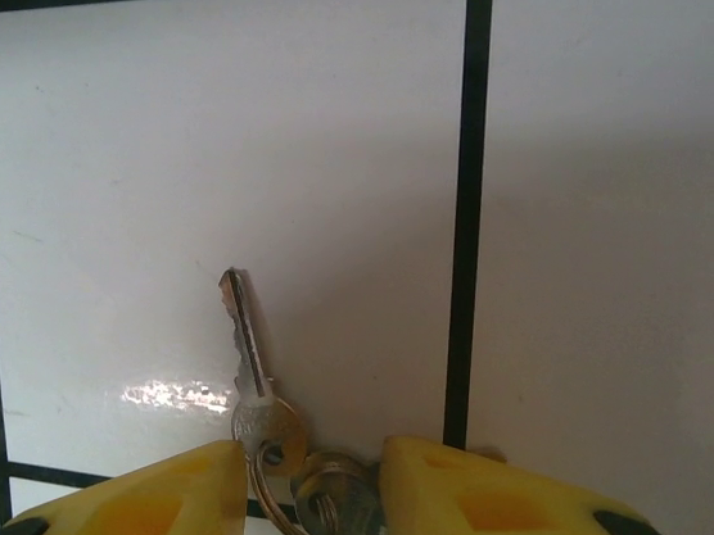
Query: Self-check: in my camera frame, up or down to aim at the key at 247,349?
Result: up
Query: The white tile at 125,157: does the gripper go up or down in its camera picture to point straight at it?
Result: up
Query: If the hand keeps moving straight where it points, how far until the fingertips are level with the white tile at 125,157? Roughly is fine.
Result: 3 centimeters
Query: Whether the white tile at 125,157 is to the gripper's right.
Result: no
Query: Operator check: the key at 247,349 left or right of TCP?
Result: left
